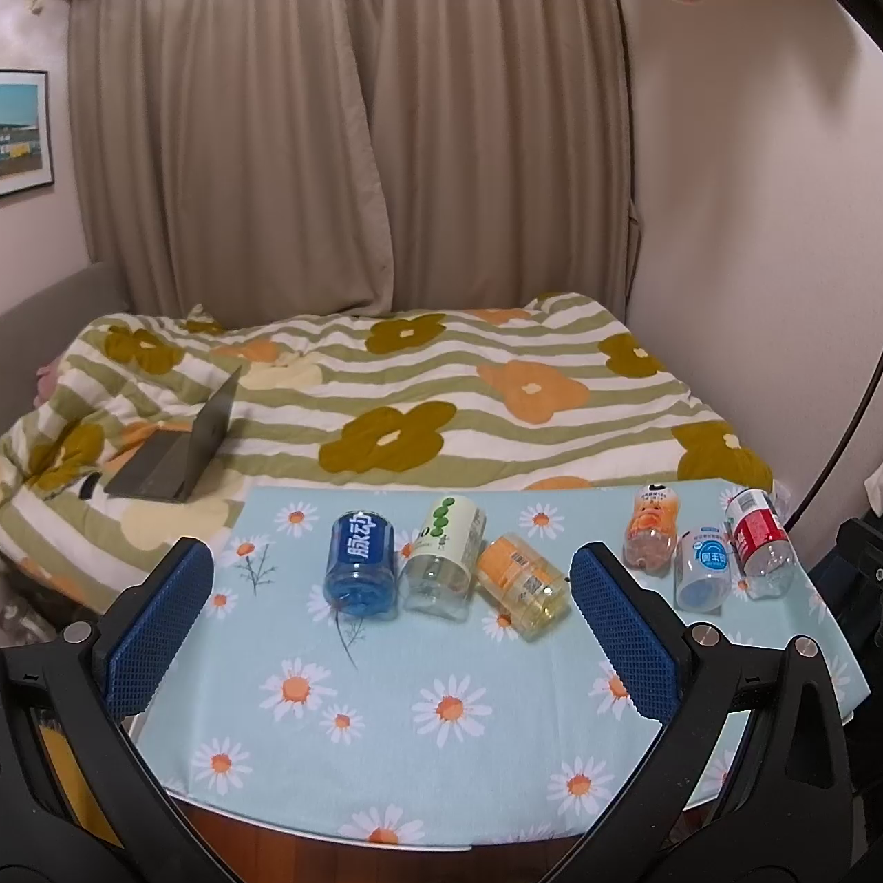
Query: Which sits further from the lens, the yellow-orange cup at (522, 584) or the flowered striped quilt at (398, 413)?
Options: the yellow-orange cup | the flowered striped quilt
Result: the flowered striped quilt
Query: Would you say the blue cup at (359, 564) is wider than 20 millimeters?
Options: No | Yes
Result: Yes
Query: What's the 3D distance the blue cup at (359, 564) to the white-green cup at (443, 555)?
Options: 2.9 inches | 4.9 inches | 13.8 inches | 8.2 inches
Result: 2.9 inches
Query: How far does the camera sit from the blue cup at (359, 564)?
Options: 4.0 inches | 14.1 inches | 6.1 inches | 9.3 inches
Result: 14.1 inches
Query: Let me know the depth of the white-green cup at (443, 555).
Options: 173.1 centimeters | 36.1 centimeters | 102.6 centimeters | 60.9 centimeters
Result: 36.1 centimeters
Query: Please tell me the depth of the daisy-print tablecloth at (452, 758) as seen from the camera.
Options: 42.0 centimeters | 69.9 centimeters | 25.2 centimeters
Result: 25.2 centimeters
